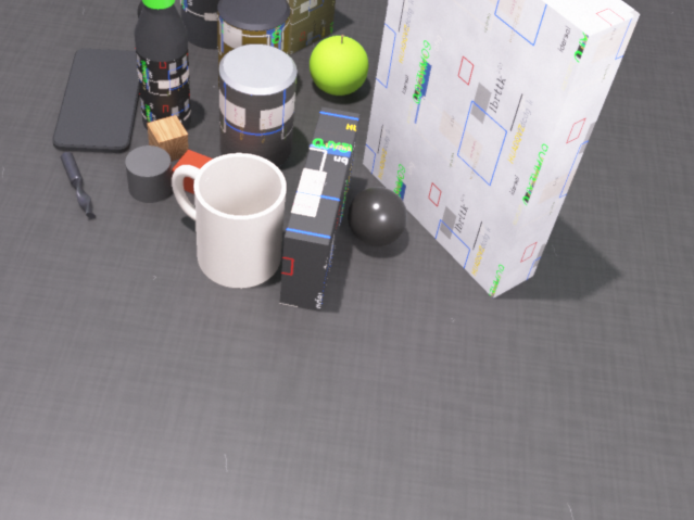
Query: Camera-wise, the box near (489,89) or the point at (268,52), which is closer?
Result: the box near (489,89)
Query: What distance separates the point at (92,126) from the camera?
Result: 93.1 centimeters
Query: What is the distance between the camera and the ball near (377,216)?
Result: 83.3 centimeters
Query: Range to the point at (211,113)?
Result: 97.3 centimeters
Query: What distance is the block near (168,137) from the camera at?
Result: 89.9 centimeters
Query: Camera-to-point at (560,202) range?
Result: 78.9 centimeters
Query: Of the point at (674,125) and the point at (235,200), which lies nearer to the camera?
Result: the point at (235,200)
